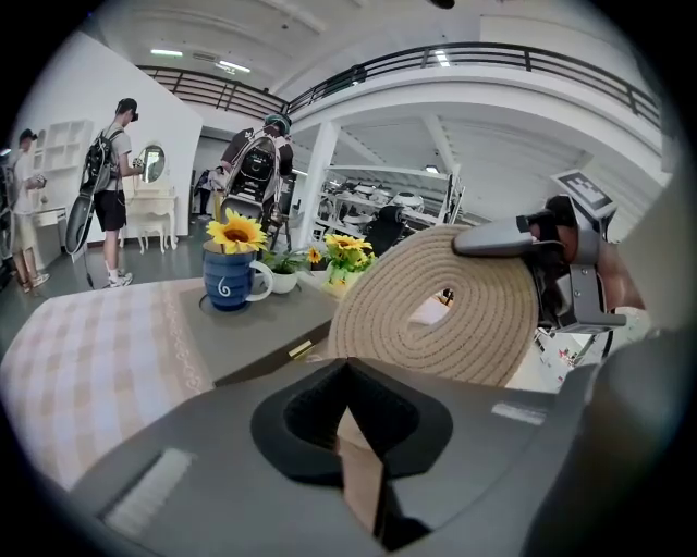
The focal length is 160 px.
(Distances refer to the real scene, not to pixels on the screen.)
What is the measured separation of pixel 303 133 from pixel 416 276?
4.046 m

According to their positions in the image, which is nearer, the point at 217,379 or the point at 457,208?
the point at 217,379

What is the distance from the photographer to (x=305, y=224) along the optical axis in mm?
2634

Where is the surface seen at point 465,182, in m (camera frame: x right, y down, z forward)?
(2.799, -2.262, 3.117)

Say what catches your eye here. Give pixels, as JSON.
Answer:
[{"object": "thin tan strip", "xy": [359, 480]}]

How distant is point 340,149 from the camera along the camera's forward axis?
3.524m

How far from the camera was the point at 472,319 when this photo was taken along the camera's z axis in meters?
0.134

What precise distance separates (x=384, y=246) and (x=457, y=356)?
1.275 metres

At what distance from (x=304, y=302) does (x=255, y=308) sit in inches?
3.32

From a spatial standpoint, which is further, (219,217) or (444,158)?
(444,158)

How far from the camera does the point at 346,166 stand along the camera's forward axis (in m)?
2.030

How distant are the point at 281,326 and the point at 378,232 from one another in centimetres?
143.0

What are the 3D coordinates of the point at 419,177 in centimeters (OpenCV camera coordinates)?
(76.5, -105.9, 152.3)

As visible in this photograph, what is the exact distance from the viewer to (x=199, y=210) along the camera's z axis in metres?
3.590

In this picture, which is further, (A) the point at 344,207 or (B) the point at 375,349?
(A) the point at 344,207

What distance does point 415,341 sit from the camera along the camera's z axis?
15.2cm

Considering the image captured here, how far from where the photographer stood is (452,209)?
5.596 feet

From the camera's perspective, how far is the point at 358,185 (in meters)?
2.047
